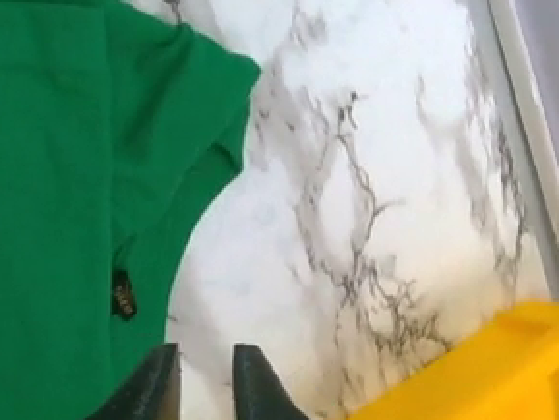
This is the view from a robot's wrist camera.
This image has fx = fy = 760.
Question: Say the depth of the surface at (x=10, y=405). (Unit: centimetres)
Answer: Roughly 26.0 centimetres from the viewpoint.

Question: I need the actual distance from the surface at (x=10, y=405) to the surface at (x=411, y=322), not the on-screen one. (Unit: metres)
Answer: approx 0.192 metres

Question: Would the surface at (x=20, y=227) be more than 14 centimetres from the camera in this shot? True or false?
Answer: true

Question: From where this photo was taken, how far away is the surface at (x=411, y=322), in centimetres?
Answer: I'd say 36.7 centimetres.

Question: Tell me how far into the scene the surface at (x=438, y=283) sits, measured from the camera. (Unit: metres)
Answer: Close to 0.374 metres.

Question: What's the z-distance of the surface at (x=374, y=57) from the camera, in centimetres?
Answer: About 33.9 centimetres from the camera.

